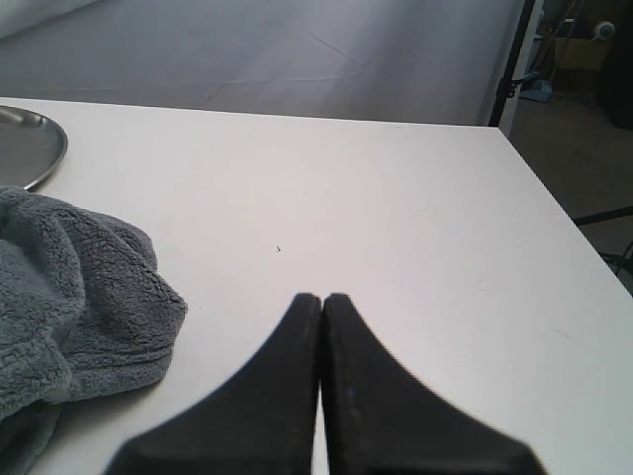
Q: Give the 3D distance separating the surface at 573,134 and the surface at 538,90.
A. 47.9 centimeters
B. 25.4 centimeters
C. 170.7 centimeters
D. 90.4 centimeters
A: A. 47.9 centimeters
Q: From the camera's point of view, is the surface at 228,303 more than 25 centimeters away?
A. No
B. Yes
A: B. Yes
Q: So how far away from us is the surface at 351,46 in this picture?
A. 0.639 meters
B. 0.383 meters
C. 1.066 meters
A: C. 1.066 meters
